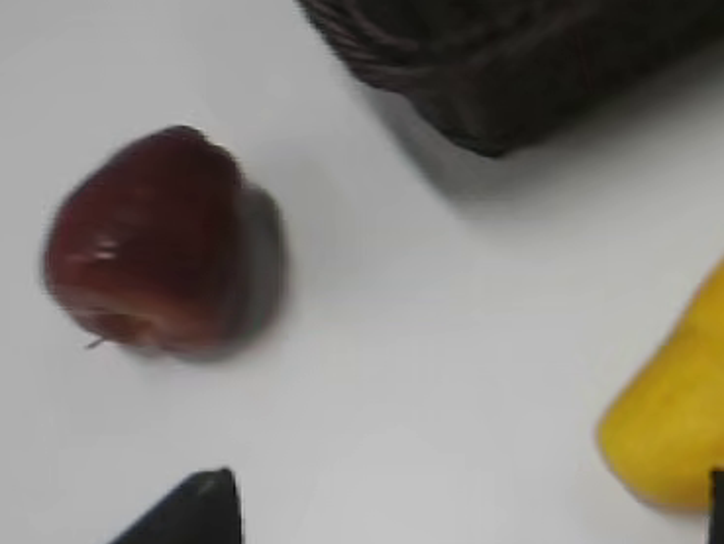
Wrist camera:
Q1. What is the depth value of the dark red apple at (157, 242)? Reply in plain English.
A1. The distance from the camera to the dark red apple at (157, 242) is 13.1 inches.

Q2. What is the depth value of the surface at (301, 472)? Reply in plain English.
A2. From the lens, the surface at (301, 472) is about 12.8 inches away.

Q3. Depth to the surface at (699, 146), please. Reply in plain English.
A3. In this image, the depth of the surface at (699, 146) is roughly 13.2 inches.

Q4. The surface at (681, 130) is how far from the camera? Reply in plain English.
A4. Measured from the camera, the surface at (681, 130) is 13.4 inches away.

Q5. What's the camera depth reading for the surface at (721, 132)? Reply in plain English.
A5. From where the picture was taken, the surface at (721, 132) is about 13.3 inches away.

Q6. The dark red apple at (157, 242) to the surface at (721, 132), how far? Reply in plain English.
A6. A straight line from the dark red apple at (157, 242) to the surface at (721, 132) would be 7.9 inches long.

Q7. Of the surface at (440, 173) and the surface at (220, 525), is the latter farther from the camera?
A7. no

